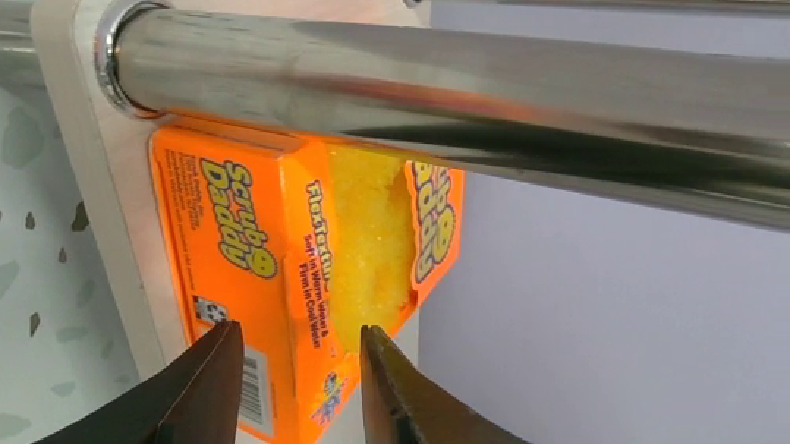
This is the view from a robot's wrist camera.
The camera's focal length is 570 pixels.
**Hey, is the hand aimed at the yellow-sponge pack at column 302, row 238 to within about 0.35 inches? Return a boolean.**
false

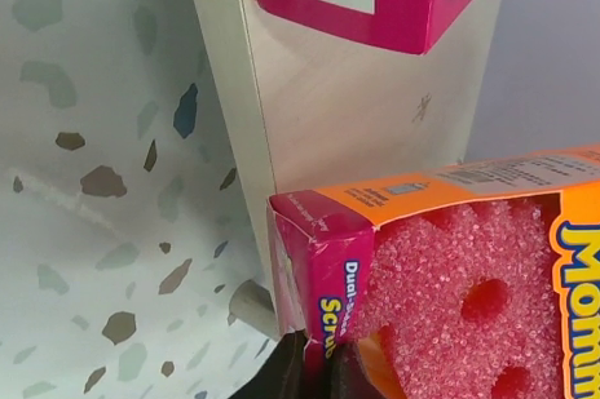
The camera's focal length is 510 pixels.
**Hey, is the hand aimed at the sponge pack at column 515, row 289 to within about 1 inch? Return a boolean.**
false

